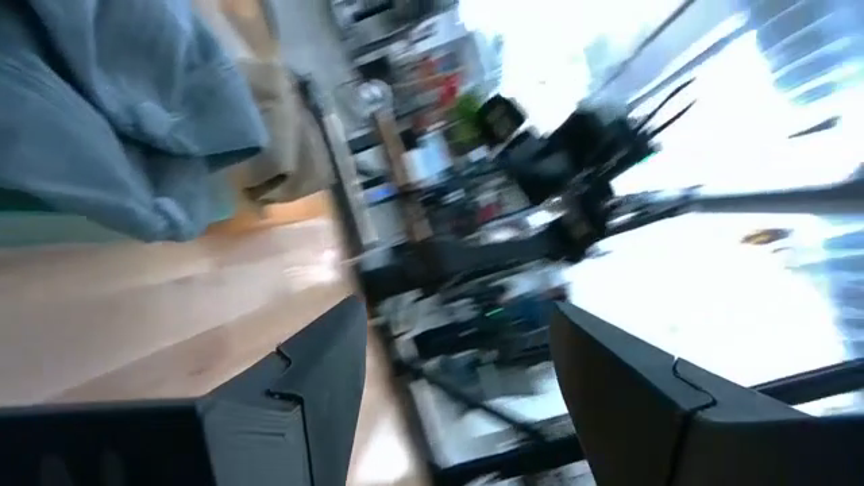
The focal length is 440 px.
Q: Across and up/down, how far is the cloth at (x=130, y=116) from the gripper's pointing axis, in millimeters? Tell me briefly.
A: Shift 149 mm to the left and 44 mm up.
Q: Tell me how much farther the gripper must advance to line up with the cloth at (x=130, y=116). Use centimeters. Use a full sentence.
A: The forward offset of the cloth at (x=130, y=116) from the gripper's fingertips along the approach axis is 10.7 cm.
